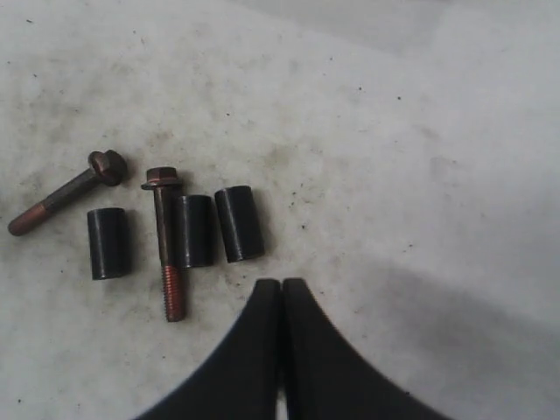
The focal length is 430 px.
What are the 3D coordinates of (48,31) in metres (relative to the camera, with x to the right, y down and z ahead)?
(-0.136, -0.092, 0.252)

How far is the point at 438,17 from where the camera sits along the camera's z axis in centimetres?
20.0

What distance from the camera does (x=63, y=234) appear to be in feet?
0.763

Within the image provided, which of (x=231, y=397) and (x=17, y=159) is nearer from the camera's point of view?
(x=231, y=397)

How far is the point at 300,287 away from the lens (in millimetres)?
109

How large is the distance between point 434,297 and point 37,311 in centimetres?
20.2

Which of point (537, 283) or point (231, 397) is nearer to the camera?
point (231, 397)

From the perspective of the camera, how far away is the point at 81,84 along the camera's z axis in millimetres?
242

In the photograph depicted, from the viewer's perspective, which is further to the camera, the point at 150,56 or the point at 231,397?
the point at 150,56

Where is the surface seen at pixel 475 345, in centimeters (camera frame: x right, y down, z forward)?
(8.0, 6.4, 17.8)

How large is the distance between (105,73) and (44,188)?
7.2 centimetres

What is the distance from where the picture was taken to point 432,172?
7.53 inches

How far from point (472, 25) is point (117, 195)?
0.631 ft

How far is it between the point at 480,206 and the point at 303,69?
104 millimetres

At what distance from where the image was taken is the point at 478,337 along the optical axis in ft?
0.585

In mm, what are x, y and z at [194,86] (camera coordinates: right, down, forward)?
(-45, -54, 226)

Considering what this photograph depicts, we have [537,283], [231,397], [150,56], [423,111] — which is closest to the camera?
[231,397]

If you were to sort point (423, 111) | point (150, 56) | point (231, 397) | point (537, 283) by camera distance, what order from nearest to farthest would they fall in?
point (231, 397) < point (537, 283) < point (423, 111) < point (150, 56)

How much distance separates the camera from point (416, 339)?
0.184 metres

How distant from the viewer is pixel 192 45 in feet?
0.752

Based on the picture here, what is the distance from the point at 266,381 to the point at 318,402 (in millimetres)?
10

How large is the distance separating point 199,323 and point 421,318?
0.102 metres

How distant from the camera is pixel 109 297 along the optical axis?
0.221 meters
